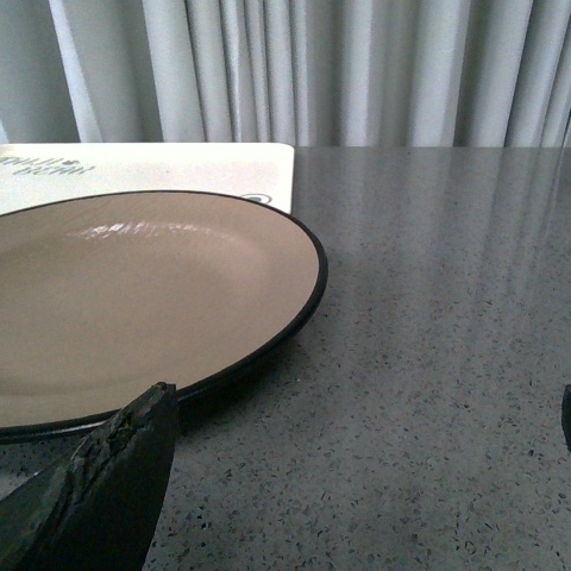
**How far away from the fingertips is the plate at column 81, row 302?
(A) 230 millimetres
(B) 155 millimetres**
A

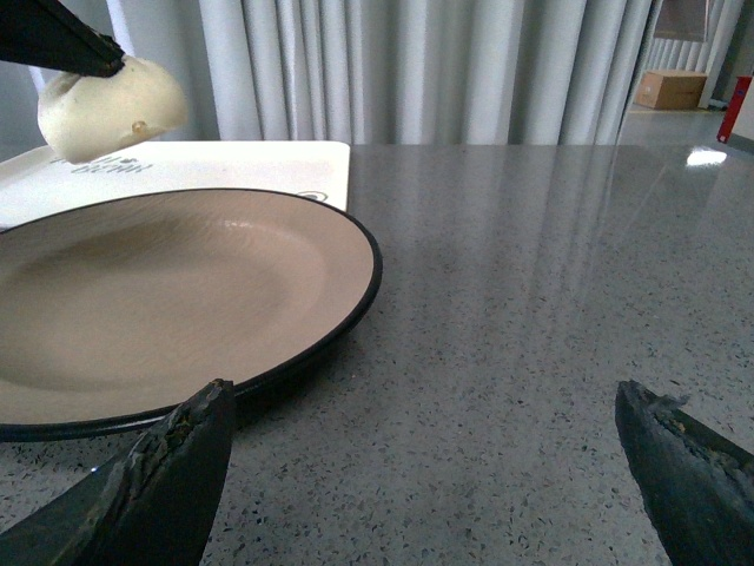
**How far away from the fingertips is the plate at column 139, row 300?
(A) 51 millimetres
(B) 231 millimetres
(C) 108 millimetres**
B

